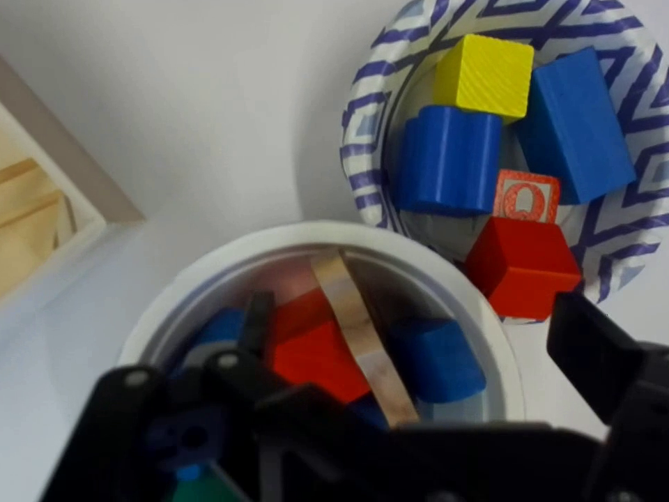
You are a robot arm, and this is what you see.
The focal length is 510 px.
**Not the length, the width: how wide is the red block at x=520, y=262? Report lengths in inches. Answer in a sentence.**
It measures about 1.8 inches.

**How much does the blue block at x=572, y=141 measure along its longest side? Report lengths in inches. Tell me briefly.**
2.3 inches.

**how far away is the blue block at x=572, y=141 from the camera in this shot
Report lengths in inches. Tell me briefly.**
Approximately 8.4 inches.

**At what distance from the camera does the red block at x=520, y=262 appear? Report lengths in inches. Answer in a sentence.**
I'd estimate 7.5 inches.

